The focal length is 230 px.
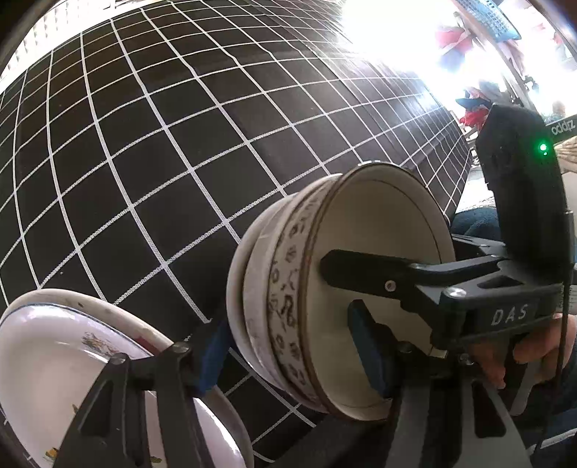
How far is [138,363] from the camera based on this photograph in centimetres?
6.3

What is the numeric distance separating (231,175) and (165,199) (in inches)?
1.96

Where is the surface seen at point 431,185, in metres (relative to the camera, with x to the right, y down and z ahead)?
(0.201, -0.070, 0.267)

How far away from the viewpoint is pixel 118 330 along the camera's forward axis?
0.07 metres

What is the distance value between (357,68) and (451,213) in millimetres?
265

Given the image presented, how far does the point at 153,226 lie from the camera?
124 mm

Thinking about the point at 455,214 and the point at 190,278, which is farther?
the point at 455,214

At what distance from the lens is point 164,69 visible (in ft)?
0.48

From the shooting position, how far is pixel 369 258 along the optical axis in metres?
0.10

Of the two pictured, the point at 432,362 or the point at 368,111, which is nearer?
the point at 432,362

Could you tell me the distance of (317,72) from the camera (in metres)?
0.23

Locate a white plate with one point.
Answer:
[48,346]

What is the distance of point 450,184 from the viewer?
0.30 m

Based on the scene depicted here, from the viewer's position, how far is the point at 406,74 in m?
0.37

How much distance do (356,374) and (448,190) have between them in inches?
12.82

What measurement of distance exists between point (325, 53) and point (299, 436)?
446 millimetres

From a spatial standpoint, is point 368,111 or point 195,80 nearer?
point 195,80

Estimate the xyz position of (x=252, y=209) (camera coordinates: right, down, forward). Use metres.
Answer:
(-0.025, -0.017, 0.154)
